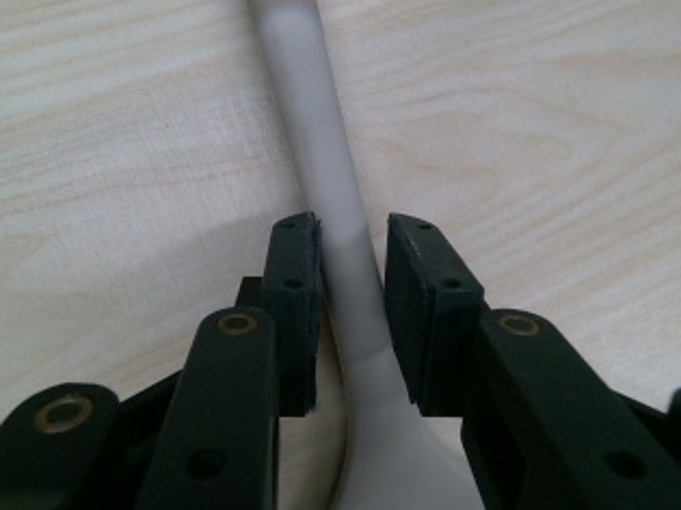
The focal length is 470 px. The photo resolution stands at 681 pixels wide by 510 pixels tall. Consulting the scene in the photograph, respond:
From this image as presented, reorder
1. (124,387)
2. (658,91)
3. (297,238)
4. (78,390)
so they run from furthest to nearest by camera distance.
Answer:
(658,91)
(124,387)
(297,238)
(78,390)

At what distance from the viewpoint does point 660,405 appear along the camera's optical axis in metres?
0.124

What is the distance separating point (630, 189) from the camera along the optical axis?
5.15 inches

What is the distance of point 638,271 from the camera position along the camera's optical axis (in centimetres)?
12.8

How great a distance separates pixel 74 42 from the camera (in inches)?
4.82

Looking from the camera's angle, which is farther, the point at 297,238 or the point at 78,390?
the point at 297,238

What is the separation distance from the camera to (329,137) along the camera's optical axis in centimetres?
10.3

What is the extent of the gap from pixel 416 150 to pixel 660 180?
6.8cm

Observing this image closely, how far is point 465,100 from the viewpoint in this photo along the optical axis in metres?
0.130

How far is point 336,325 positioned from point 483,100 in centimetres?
7.6

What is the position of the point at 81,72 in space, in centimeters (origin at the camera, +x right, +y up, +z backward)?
(-6.9, 4.9, -12.2)

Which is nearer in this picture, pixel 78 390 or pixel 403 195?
pixel 78 390

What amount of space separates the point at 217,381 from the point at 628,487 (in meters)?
0.047

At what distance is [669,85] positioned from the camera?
0.136 m

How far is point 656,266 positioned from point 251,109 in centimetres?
11.6

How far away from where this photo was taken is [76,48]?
0.401ft

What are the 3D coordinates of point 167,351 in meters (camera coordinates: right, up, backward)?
(-0.043, -0.024, -0.114)

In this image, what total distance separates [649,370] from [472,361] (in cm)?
7.4

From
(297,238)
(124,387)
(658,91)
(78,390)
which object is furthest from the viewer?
(658,91)

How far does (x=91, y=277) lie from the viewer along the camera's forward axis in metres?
0.115

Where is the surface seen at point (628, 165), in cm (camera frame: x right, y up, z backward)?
(7.9, 2.5, -13.2)

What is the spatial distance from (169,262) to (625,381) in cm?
12.1

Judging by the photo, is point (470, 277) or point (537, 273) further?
point (537, 273)
